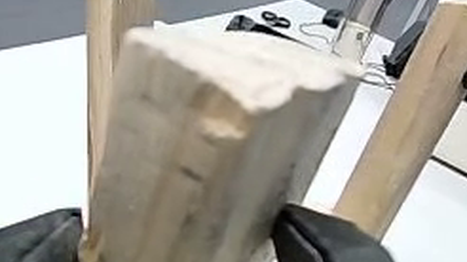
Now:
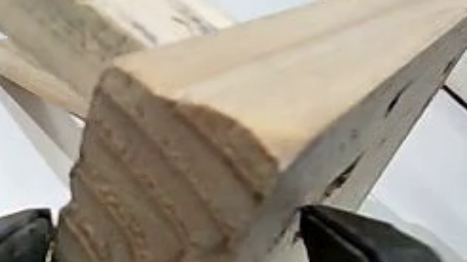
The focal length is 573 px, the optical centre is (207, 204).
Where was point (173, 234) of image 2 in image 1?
moved
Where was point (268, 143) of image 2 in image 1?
moved
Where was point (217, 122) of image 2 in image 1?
moved
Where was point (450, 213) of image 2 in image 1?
out of view
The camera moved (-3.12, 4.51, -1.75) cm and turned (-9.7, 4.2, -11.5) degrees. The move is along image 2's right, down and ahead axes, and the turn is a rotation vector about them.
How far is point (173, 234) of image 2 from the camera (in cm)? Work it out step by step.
Same point in image 1: it moved, so can't triangulate
Depth ≈ 7.7 cm
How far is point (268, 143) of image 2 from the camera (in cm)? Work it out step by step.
Same point in image 1: it moved, so can't triangulate
Depth ≈ 6.6 cm
